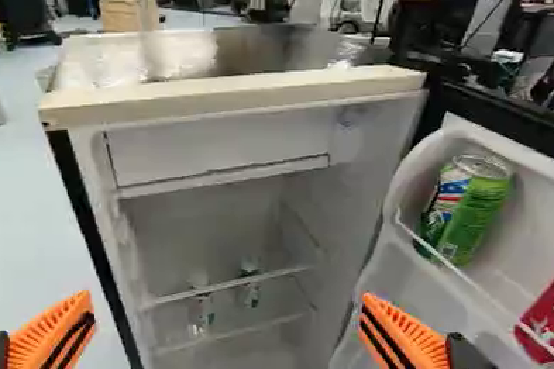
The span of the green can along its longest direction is 10.8 centimetres.
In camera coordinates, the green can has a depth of 33.2 centimetres.
